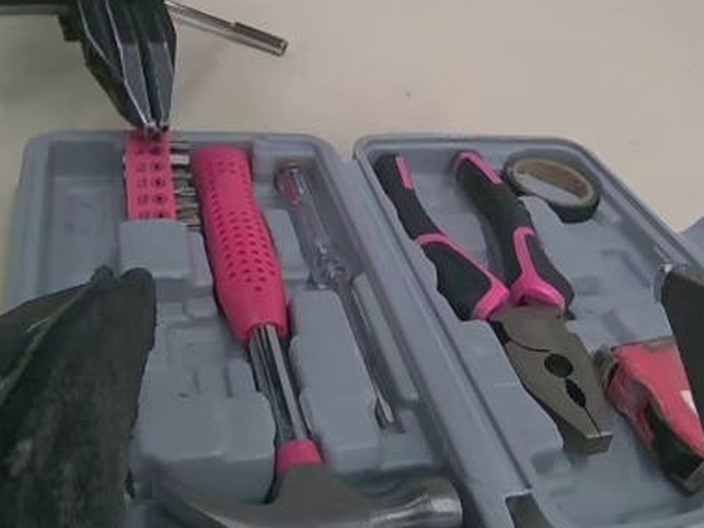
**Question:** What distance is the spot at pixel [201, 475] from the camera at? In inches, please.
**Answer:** I'd say 7.0 in.

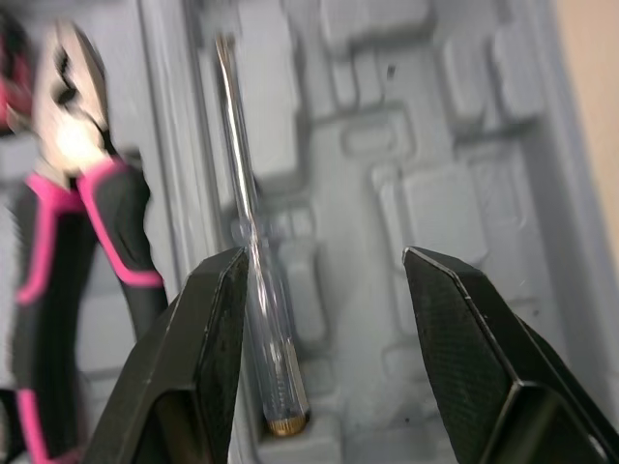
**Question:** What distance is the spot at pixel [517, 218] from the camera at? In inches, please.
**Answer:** I'd say 4.5 in.

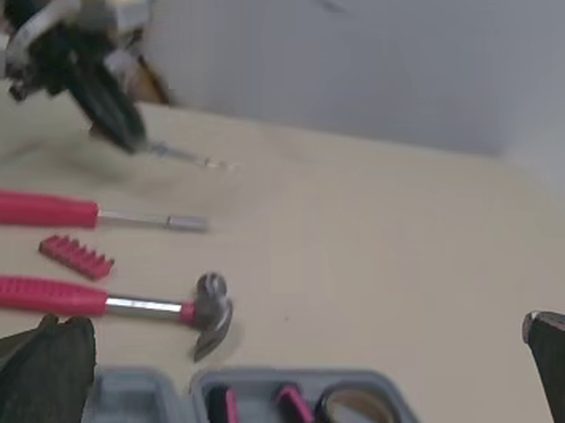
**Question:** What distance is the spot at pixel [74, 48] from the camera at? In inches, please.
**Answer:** I'd say 18.3 in.

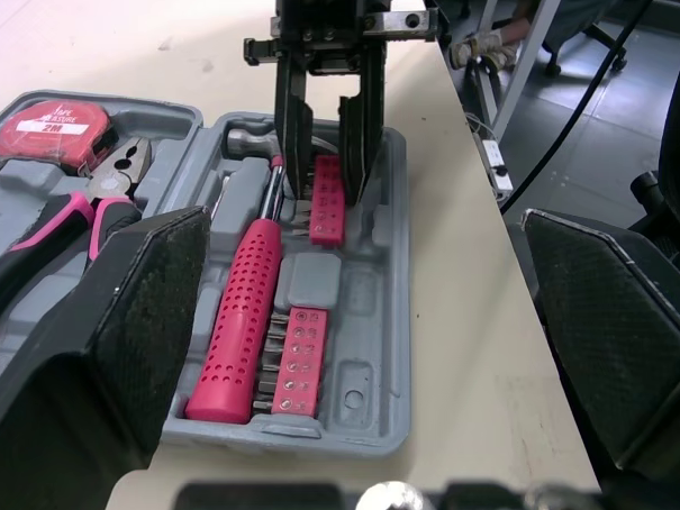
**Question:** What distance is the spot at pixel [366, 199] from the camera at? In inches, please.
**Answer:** I'd say 9.6 in.

